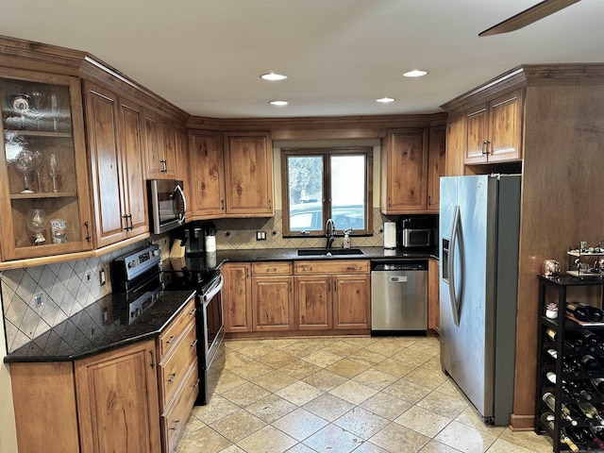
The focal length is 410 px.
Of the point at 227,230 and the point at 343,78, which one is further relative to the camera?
the point at 227,230

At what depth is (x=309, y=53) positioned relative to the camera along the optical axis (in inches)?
85.2

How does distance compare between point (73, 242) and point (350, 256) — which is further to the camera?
point (350, 256)

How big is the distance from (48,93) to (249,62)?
105cm

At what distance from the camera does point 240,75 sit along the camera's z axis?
2.58 m

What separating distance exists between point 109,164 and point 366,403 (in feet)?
8.06

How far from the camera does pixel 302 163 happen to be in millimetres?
4898

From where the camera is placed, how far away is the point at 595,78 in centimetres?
256

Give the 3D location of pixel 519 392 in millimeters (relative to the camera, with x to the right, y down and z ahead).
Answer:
(1457, 1109, 2764)

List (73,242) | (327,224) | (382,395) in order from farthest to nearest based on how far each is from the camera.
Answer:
(327,224), (382,395), (73,242)

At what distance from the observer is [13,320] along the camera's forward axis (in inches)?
81.3

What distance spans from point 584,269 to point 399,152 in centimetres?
234

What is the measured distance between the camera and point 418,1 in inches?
60.6

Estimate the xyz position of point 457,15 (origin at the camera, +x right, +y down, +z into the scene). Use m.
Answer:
(0.64, -0.86, 1.69)

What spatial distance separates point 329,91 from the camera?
313 centimetres

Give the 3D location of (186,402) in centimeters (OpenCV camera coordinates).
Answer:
(-77, 118, 277)

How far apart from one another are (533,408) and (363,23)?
8.69 ft

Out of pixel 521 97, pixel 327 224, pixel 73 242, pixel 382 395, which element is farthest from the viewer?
pixel 327 224

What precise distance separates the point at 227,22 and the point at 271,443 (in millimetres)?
2436

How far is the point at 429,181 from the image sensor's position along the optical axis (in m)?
4.54

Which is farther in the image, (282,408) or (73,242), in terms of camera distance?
(282,408)

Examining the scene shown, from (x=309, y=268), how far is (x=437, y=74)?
2354 mm

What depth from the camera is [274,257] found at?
4379mm
